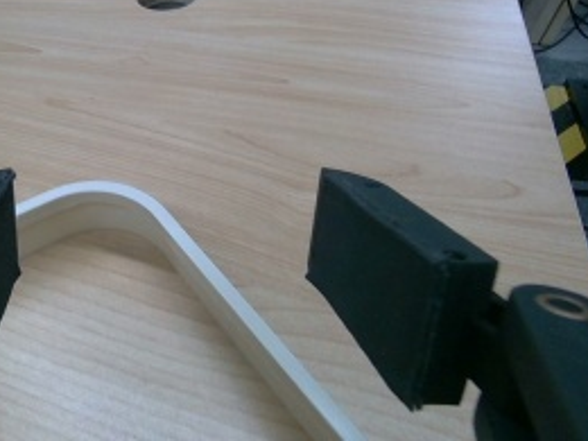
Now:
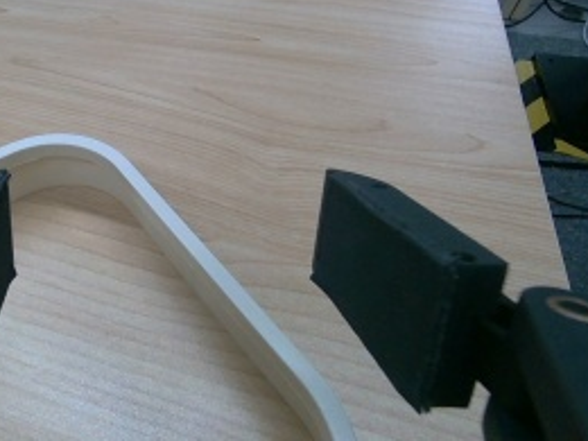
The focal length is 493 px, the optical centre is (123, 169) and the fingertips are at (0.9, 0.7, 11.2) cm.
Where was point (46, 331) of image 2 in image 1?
[85, 376]
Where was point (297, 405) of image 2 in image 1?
out of view
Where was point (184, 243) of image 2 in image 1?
[213, 283]
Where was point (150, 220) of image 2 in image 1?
[181, 262]
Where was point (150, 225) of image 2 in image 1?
[182, 266]
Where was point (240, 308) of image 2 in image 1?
[273, 354]
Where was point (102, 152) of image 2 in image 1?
[134, 194]
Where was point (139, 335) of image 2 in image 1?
[176, 382]
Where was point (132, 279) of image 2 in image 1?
[168, 325]
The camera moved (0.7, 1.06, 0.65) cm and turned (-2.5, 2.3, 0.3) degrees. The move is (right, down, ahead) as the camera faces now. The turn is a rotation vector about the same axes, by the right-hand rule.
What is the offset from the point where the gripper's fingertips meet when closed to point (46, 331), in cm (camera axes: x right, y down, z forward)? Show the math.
Match in image 1: (85, 376)
Lens distortion: small
Corrected for the turn = (85, 376) rotated by (2.5, -2.3, -0.3) degrees = (67, 352)
Shift in x = 67 - 46 = 21 px
Pixels from centre = 67 - 123 = -56 px
Depth = (focal length * move right - pixels from centre * move ahead) / shift = (493 * 0.7 - (-56) * 0.65) / 21 = (345.1 - (-36.4)) / 21 = 381.5 / 21 = 18.2 cm
Right of the camera = (x - centre x) * depth / focal length = (46 - 123) * 18.2 / 493 = -2.8 cm
Down from the camera = (y - centre y) * depth / focal length = (331 - 169) * 18.2 / 493 = 6.0 cm
Offset = (right, down, depth) - fingertips = (-2.8, 6.0, 18.2) - (0.9, 0.7, 11.2) = (-3.7, 5.3, 7.0) cm
Is that point where the fingertips would close? no
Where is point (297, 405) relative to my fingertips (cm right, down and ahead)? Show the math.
Match in image 1: out of view, so can't triangulate
Depth by eye ~ 15.1 cm
Right of the camera = (x - centre x) * depth / focal length = (297 - 123) * 15.1 / 493 = 5.3 cm
Down from the camera = (y - centre y) * depth / focal length = (405 - 169) * 15.1 / 493 = 7.2 cm
Offset = (right, down, depth) - fingertips = (5.3, 7.2, 15.1) - (0.9, 0.7, 11.2) = (4.4, 6.5, 3.9) cm
Is that point where the fingertips would close? no
